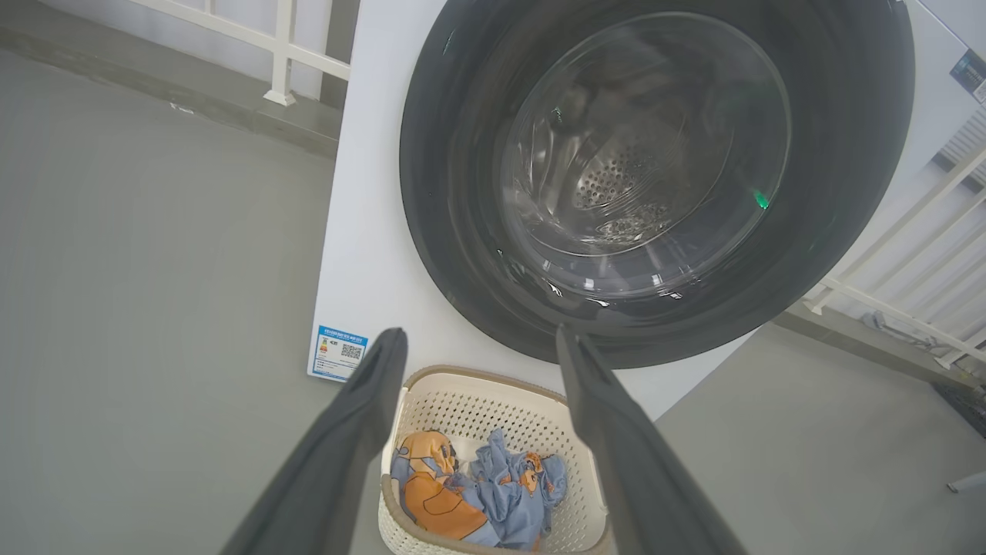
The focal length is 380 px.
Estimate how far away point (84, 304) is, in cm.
52.7
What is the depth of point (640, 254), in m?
0.49
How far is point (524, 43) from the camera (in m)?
0.30
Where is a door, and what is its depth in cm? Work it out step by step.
Location: (447, 231)
Opposite edges: (400, 184), (890, 184)
Size in pixels = 890 − 400 = 490 px
Real size ≈ 46.2 cm
Depth = focal length × real size / size in pixels = 380 × 46.2 / 490 = 35.8 cm
